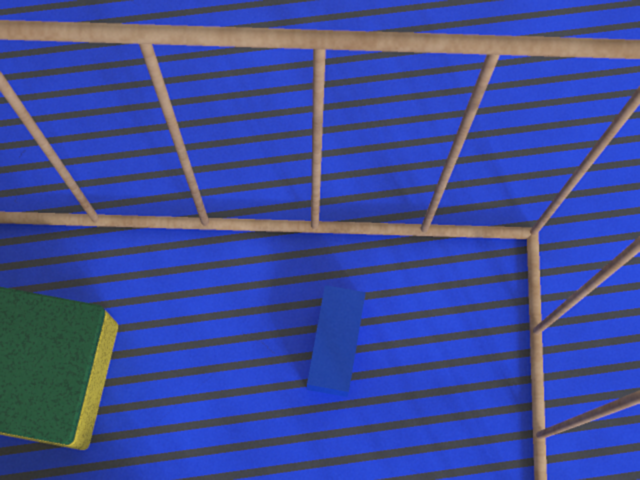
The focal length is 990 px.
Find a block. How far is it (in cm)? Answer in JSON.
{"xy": [336, 341], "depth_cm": 42.7}
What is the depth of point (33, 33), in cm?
27.7
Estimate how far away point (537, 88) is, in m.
0.480
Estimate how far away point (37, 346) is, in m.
0.407
